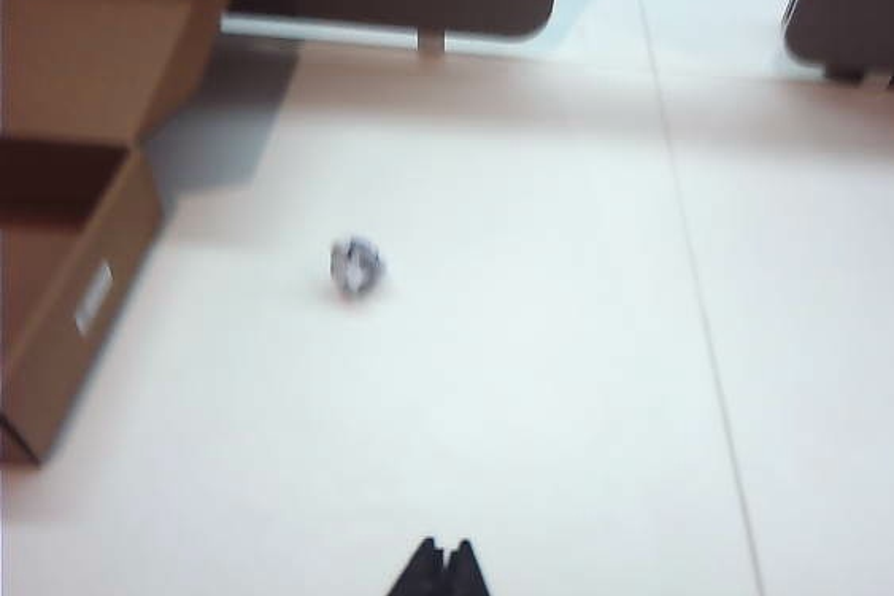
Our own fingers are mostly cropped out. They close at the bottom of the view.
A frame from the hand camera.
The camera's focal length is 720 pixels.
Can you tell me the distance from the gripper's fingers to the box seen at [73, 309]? 0.35 metres
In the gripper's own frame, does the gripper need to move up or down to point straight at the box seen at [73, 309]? Down
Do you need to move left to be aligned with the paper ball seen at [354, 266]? Yes
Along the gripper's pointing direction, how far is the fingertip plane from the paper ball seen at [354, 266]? 0.32 metres
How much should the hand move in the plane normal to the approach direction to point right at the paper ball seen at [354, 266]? Left: 0.10 metres / down: 0.13 metres
